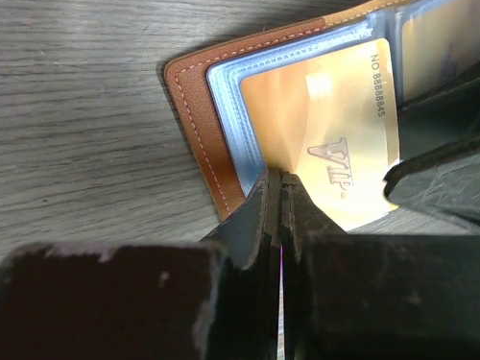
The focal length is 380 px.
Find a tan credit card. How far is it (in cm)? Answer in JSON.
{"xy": [322, 110], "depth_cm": 14.2}
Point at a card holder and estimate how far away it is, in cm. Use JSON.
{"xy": [189, 90], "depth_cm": 12.5}
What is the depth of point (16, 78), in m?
0.099
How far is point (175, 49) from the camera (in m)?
0.122
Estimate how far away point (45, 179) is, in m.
0.109
